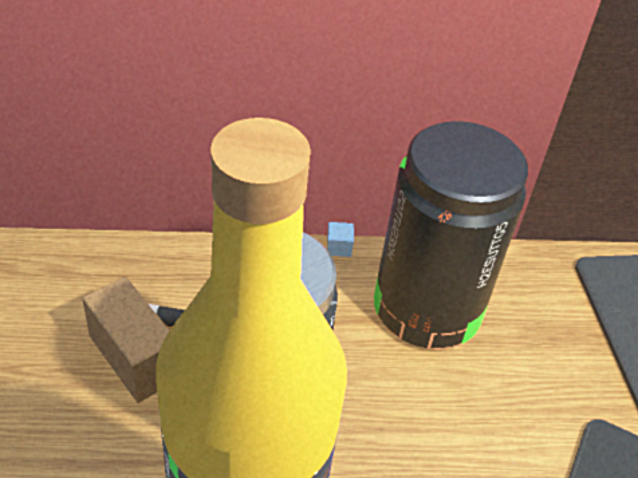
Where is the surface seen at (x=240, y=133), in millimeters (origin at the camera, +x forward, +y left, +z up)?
(256, 24, 33)

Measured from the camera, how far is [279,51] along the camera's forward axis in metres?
0.893

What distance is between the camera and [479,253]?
50.4cm

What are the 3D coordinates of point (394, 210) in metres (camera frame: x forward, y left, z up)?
(0.521, -0.047, 0.018)

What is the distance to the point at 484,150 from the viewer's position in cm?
50.2

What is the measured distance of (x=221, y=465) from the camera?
1.047 ft

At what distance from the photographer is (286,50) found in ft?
2.927

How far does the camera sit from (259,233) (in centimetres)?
25.8

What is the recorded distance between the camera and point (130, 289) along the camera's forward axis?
538mm

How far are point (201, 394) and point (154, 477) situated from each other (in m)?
0.219

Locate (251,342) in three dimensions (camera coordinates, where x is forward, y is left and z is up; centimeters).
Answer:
(29.1, 2.4, -3.6)

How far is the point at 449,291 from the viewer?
0.528 meters

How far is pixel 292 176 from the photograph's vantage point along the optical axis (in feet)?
0.804
